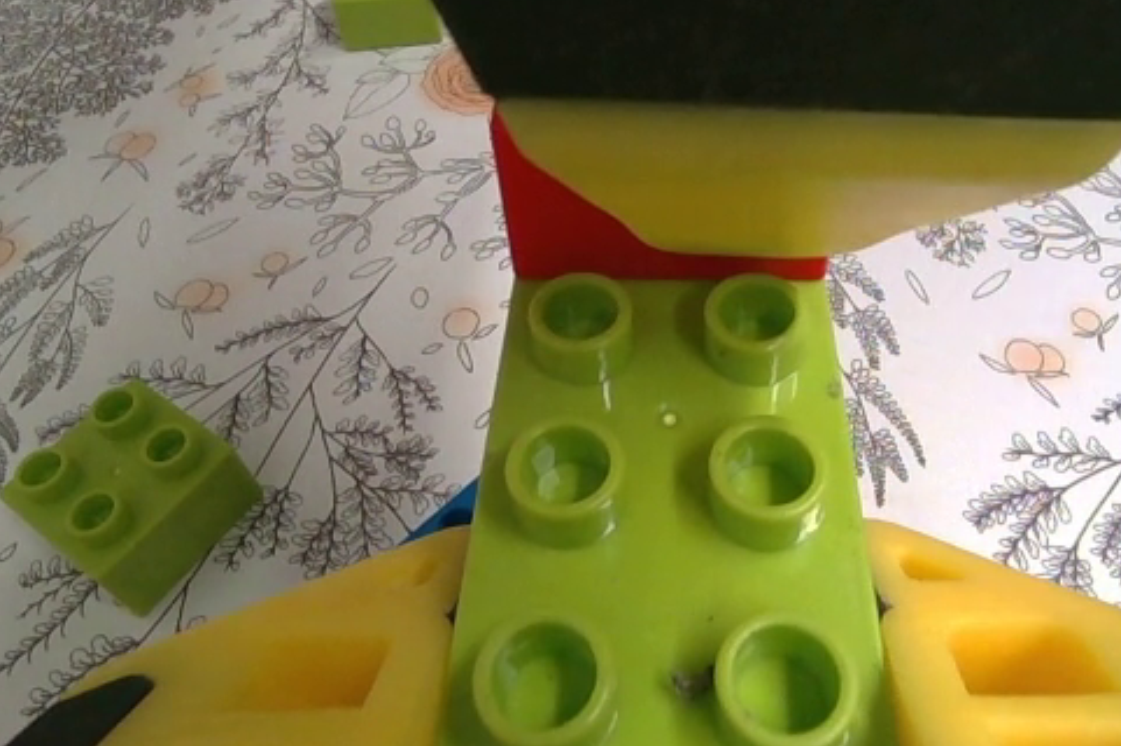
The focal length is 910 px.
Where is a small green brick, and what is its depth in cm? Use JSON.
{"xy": [138, 488], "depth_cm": 17.1}
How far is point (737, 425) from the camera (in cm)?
7.3
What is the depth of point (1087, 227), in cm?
23.7
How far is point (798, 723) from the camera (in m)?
0.062
